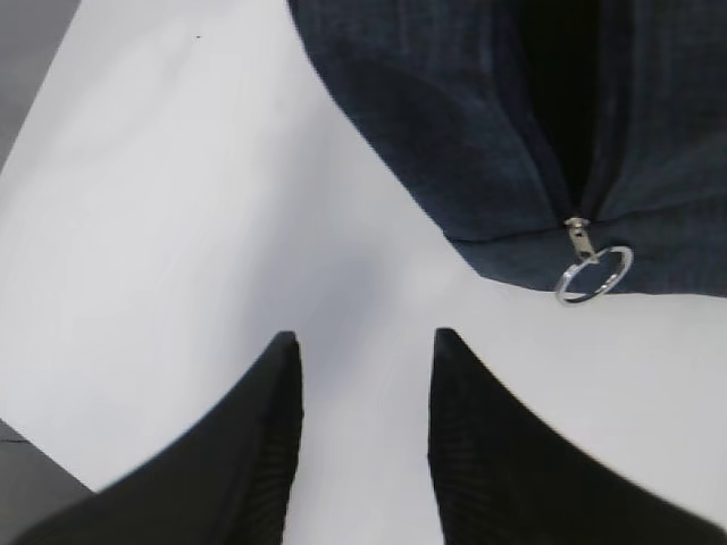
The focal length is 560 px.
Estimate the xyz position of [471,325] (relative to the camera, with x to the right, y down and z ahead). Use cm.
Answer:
(5.3, 3.7, 27.9)

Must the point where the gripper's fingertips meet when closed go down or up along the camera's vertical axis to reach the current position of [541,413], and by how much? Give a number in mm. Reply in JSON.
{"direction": "down", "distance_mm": 47}

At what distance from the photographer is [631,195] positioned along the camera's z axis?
0.150 metres

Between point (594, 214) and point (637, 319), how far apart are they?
99 millimetres

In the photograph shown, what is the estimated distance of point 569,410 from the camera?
244 millimetres

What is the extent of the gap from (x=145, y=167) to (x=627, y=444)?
40.7 cm

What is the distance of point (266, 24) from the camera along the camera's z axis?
0.443 m

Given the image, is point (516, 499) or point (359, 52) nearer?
point (516, 499)

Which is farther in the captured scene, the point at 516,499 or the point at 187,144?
the point at 187,144

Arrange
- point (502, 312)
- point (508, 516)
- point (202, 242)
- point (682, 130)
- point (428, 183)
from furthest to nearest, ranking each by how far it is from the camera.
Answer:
point (202, 242) → point (502, 312) → point (428, 183) → point (682, 130) → point (508, 516)

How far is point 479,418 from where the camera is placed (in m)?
0.084

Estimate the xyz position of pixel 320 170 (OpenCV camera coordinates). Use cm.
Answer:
(-3.0, -5.3, 36.6)

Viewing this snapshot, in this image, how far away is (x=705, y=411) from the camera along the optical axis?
0.717 ft

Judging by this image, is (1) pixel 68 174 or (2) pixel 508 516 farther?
(1) pixel 68 174

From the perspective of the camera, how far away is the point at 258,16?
452mm

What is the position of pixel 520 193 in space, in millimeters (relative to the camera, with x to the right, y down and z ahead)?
(45, -17, 164)

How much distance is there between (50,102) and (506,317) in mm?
556

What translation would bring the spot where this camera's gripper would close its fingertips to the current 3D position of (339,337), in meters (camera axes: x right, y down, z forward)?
(-0.014, 0.024, 0.197)

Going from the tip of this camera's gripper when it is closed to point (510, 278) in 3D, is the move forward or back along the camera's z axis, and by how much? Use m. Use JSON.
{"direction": "forward", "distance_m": 0.119}

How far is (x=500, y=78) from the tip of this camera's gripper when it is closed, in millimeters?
71

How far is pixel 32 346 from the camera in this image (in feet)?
1.563

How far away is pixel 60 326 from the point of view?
46.3 centimetres

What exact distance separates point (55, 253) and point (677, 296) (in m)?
0.489

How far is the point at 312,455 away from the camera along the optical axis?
0.303 m

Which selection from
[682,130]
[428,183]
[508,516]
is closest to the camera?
[508,516]

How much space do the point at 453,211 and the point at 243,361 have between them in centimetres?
21.7

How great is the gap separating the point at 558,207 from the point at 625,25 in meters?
0.072
